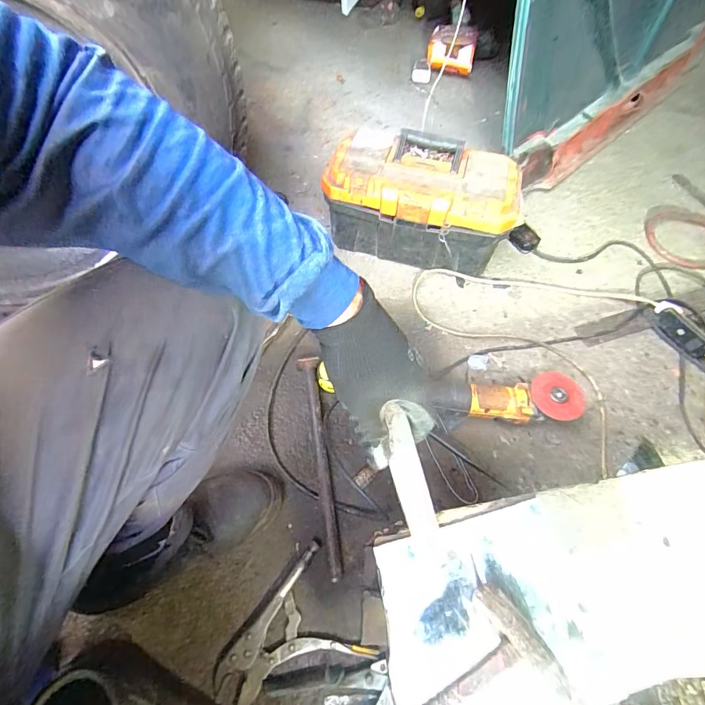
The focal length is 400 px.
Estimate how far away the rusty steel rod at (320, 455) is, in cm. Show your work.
Opposite edges: (306, 356), (334, 583)
Physical span: about 38.5 cm
Span in the image = sqrt((334 - 306)^2 + (583 - 356)^2) = 229 px
Distance from the camera = focal length * physical span / span in the image = 400 * 38.5 / 229 = 67.2 cm
